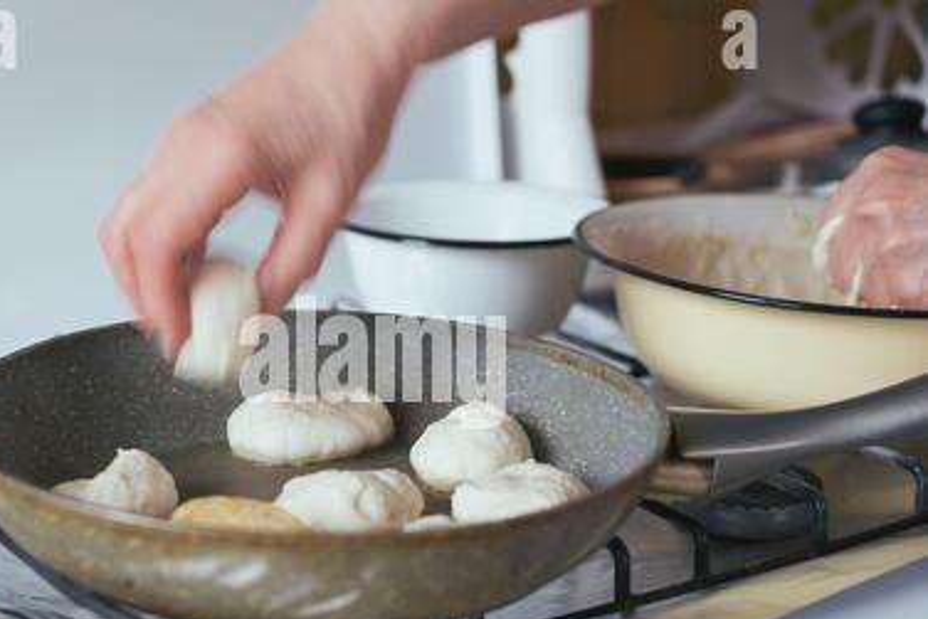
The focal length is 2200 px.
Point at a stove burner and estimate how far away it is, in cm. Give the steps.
Pixel: (766, 509)
Endpoints: (692, 514), (823, 499)
Size in pixels = √((823 − 692)² + (514 − 499)²) = 132 px
Actual size ≈ 5.8 cm
Distance = focal length × actual size ÷ size in pixels = 2200 × 5.8 ÷ 132 = 96.7 cm
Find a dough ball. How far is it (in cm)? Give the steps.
Pixel: (307, 427)
Endpoints: (228, 432), (391, 422)
Size in pixels = √((391 − 228)² + (432 − 422)²) = 163 px
Actual size ≈ 7.2 cm
Distance = focal length × actual size ÷ size in pixels = 2200 × 7.2 ÷ 163 = 97.2 cm
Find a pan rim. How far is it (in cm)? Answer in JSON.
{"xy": [304, 536], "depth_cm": 76.8}
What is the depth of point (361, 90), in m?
0.90
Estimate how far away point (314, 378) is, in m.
1.02
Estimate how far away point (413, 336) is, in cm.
99.7
